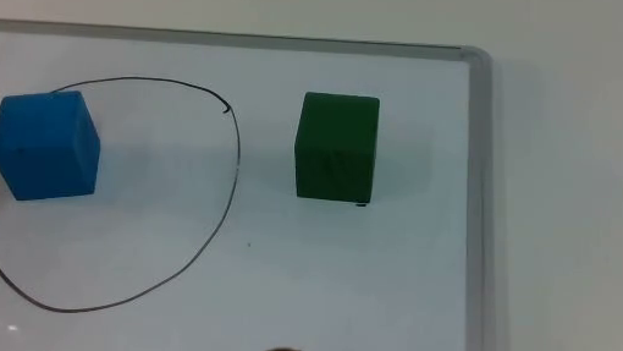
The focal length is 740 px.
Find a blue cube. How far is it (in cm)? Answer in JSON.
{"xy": [49, 144], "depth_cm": 45.4}
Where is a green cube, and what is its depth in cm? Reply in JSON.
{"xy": [336, 144], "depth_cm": 45.0}
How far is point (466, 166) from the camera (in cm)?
50.6
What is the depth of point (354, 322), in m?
0.426
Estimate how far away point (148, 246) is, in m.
0.465
